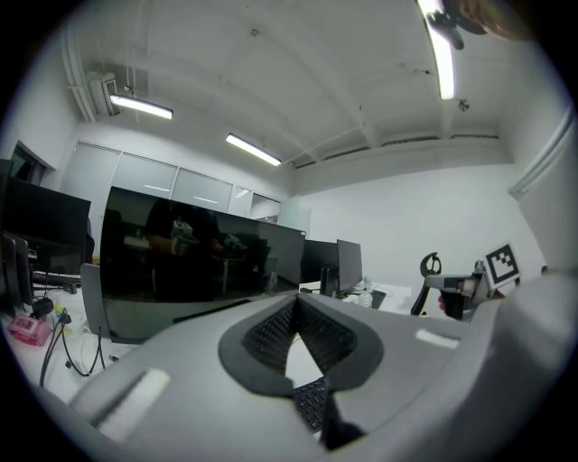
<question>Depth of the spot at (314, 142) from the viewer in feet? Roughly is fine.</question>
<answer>Roughly 9 ft.</answer>
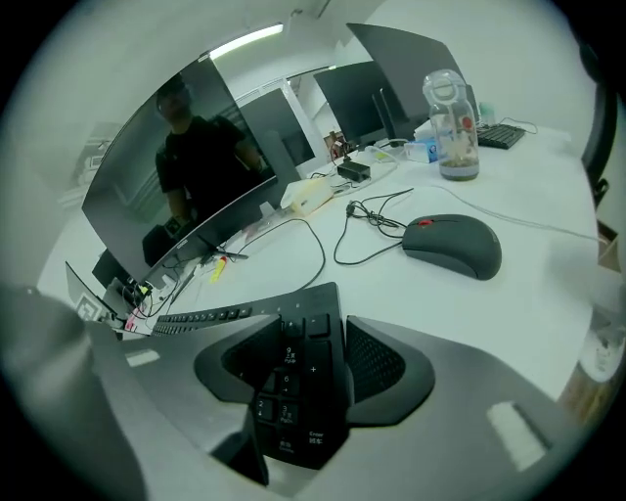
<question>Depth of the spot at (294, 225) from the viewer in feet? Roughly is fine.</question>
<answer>Roughly 1 ft.</answer>
